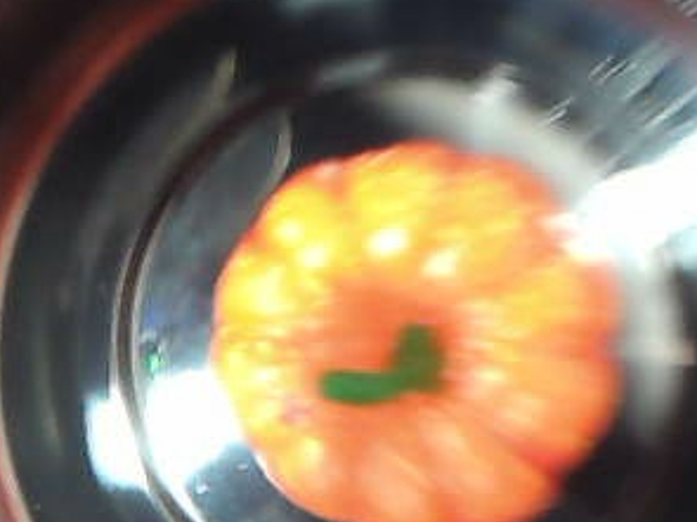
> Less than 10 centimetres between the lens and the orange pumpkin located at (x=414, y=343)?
No
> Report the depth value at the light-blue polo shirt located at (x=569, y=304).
Not in this picture
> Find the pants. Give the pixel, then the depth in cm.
No pants in view
